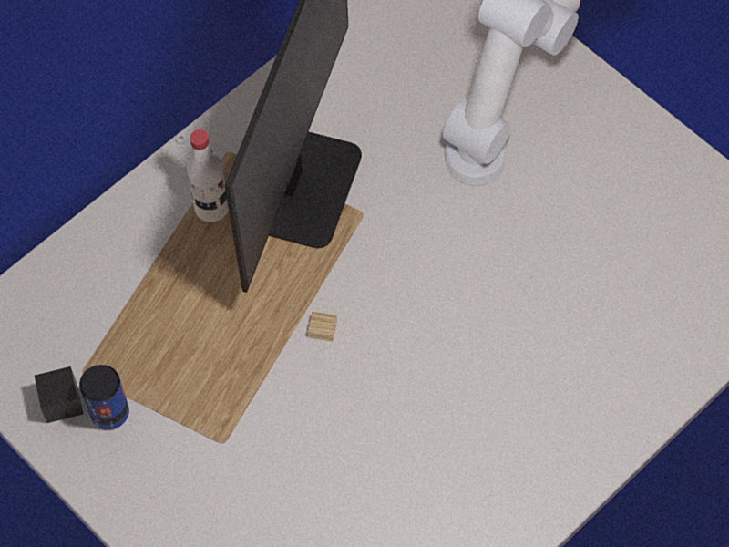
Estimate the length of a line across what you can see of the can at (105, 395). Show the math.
True span ≈ 6.5 cm
Edge pixels: (85, 403), (123, 390)
Span in the image = √((123 - 85)² + (403 - 390)²) = 40 px
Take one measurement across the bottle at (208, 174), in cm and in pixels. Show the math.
True span ≈ 5.8 cm
Edge pixels: (188, 178), (222, 172)
Span in the image = √((222 - 188)² + (178 - 172)²) = 35 px
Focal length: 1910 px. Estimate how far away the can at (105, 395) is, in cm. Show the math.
Distance from the camera = focal length · true span / span in the image = 1910 · 6.5 / 40 = 310.4 cm
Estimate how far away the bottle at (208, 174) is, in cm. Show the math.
Distance from the camera = focal length · true span / span in the image = 1910 · 5.8 / 35 = 316.5 cm
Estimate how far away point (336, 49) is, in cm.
333.9
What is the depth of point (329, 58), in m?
3.299
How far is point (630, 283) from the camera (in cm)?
326.8
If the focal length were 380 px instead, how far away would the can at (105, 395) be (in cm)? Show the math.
Distance from the camera = focal length · true span / span in the image = 380 · 6.5 / 40 = 61.8 cm
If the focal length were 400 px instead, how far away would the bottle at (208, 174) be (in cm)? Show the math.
Distance from the camera = focal length · true span / span in the image = 400 · 5.8 / 35 = 66.3 cm
